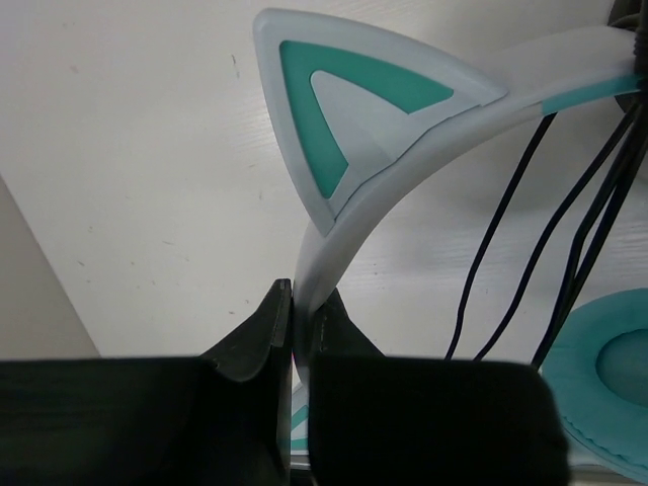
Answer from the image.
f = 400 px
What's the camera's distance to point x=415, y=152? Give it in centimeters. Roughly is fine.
9 centimeters
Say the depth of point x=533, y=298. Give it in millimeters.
307 millimeters
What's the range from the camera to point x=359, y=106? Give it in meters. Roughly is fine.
0.09 meters
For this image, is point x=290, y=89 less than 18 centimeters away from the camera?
Yes
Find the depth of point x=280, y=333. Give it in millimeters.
93 millimeters
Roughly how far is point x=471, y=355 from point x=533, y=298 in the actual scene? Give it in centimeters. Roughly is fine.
7 centimeters
